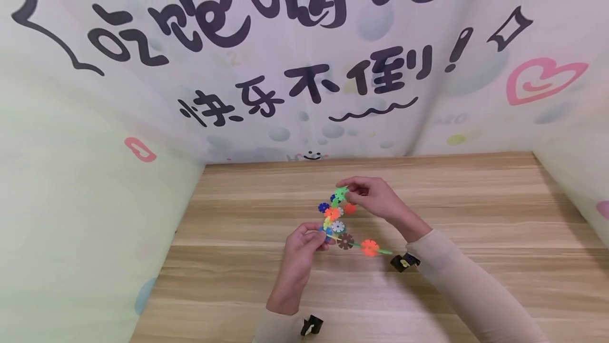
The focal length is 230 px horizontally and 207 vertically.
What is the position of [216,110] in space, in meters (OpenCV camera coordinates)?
(-0.208, -0.157, 0.535)

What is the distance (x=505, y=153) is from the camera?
27.56 inches

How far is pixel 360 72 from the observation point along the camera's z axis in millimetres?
448

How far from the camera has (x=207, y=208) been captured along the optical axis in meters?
0.670

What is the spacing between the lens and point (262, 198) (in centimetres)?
67.8

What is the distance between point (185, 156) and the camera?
63.7cm

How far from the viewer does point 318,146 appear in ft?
2.240

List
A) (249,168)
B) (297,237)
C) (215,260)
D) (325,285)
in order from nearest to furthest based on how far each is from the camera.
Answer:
(297,237), (325,285), (215,260), (249,168)

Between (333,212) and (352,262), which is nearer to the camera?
(333,212)

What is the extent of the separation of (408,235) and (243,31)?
19.22 inches

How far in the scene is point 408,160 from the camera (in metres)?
0.713

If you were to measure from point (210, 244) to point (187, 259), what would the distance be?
0.212 ft

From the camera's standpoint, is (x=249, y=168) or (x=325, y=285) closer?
(x=325, y=285)

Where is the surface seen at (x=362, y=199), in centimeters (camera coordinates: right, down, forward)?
(11.1, 5.9, 44.0)

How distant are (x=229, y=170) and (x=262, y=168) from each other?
4.50 inches

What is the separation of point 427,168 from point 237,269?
0.608 m

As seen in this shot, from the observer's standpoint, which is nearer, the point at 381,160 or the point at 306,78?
the point at 306,78

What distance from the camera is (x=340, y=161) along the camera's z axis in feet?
2.401

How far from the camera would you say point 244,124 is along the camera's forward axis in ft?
1.926

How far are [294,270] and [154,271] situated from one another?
0.393m

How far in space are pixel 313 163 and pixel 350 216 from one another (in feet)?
0.748

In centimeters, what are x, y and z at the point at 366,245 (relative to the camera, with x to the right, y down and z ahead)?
(11.2, 14.9, 41.4)

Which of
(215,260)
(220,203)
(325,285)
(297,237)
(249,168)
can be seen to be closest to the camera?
(297,237)
